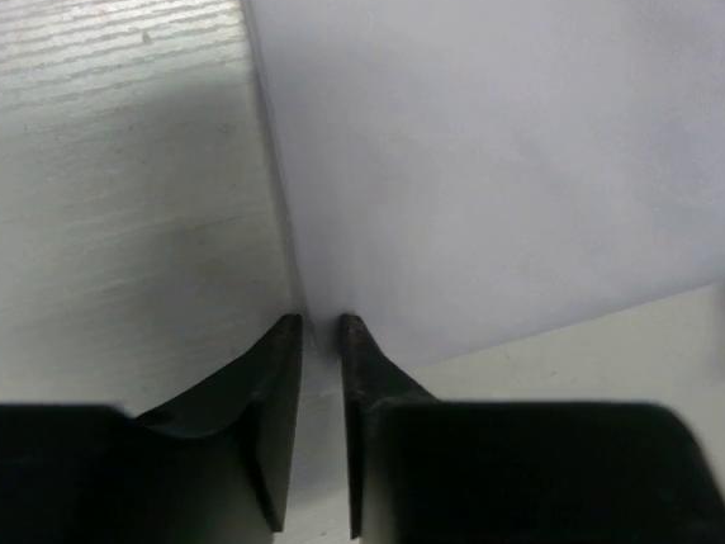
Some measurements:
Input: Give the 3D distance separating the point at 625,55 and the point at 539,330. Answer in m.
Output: The distance is about 0.094 meters.
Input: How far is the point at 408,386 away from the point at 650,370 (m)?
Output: Somewhere around 0.166 meters.
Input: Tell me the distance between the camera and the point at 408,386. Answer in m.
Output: Depth: 0.091 meters.
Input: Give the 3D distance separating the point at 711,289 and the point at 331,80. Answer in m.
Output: approx 0.177 meters
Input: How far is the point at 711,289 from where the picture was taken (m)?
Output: I'd estimate 0.206 meters.
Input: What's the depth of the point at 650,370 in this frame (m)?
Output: It's roughly 0.212 meters from the lens.
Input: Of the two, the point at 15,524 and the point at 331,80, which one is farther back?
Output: Looks like the point at 331,80.
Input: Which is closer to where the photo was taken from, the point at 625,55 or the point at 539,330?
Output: That would be the point at 625,55.
